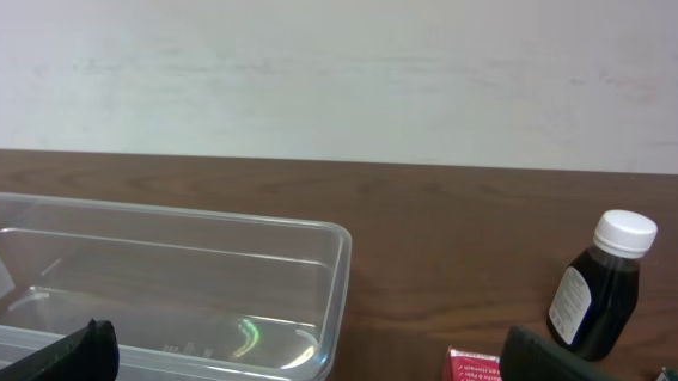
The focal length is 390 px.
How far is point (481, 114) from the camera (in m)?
0.539
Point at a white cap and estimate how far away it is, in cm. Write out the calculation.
Pixel: (627, 231)
Endpoints: (617, 256), (632, 213)
Size in pixels = sqrt((632 - 617)**2 + (256 - 213)**2) = 46 px
Real size ~ 3.1 cm
Depth = focal length * real size / size in pixels = 390 * 3.1 / 46 = 26.3 cm
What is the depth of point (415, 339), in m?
0.310
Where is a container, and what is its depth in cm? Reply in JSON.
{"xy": [214, 286], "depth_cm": 32.7}
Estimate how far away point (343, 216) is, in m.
0.469
